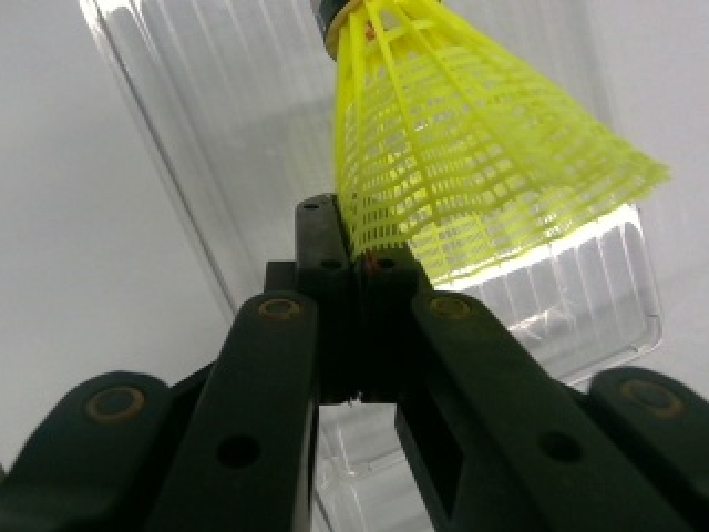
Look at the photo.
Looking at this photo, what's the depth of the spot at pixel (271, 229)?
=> Somewhere near 17.4 centimetres.
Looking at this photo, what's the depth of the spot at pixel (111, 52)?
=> Somewhere near 15.2 centimetres.
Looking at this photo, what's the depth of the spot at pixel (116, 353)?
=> Somewhere near 17.1 centimetres.
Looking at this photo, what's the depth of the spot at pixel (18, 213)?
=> Somewhere near 15.5 centimetres.
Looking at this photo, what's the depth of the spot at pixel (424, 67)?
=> Somewhere near 9.2 centimetres.
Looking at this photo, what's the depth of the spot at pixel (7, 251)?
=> Somewhere near 15.6 centimetres.
